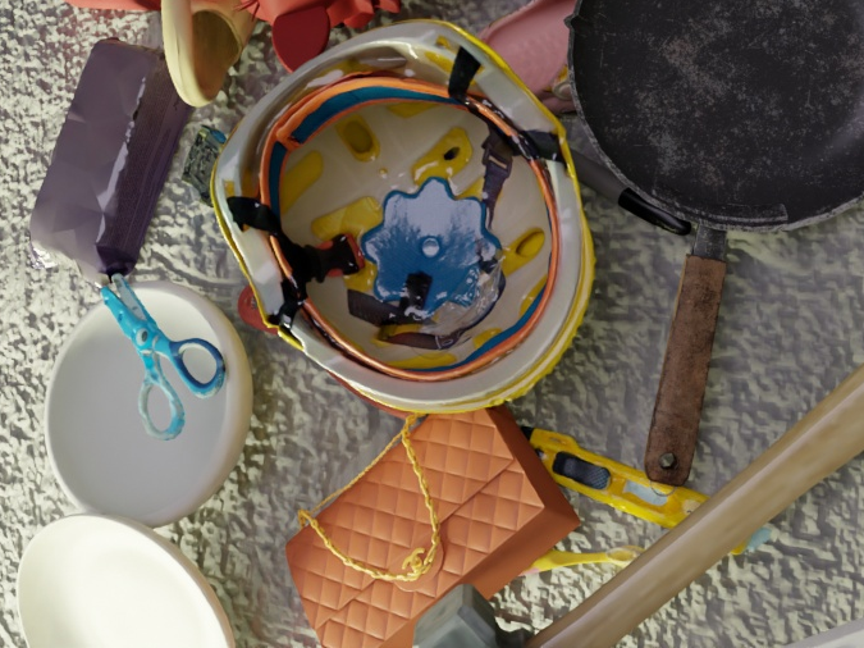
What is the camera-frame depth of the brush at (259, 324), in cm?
81.1
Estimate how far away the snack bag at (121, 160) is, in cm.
96.1
